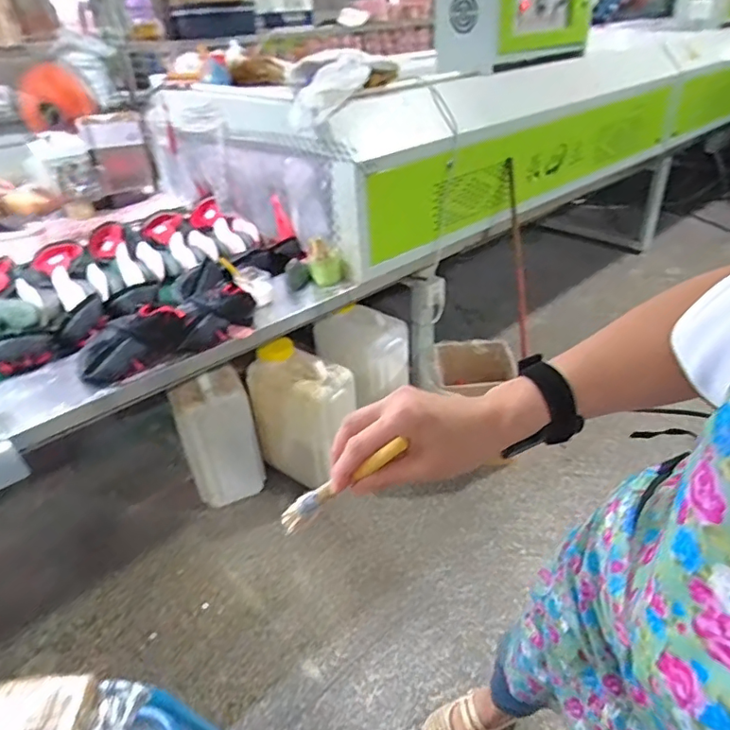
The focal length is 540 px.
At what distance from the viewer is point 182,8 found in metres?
2.023

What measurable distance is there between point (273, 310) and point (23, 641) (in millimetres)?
1115

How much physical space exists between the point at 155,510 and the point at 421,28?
7.612ft

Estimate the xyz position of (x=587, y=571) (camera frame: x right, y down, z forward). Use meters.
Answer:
(0.246, 0.228, 0.601)

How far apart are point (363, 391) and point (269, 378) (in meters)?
0.458

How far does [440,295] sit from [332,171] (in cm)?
67.7

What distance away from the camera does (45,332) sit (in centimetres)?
132.5

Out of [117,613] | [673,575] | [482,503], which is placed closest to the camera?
[673,575]

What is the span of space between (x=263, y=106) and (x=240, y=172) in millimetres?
273

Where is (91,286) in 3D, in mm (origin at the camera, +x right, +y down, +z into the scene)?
(-799, -228, 1591)

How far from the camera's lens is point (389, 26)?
2.476 m

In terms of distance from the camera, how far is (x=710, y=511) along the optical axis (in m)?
0.230

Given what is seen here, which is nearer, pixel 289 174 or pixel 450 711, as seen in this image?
pixel 450 711

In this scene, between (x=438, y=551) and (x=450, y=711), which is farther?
(x=438, y=551)

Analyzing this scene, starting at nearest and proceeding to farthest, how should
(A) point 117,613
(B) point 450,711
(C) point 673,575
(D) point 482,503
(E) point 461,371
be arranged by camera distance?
(C) point 673,575, (B) point 450,711, (A) point 117,613, (D) point 482,503, (E) point 461,371

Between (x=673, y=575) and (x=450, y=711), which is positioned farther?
(x=450, y=711)

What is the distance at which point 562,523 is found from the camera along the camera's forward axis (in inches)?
66.57

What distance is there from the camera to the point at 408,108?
1.507m

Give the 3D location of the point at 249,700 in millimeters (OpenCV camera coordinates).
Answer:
(-277, 801, 1301)

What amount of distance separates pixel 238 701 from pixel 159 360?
0.830 metres

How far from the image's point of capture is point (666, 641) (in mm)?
270

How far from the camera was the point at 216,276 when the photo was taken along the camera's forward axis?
5.199 feet

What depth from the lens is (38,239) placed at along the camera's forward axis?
5.909 ft
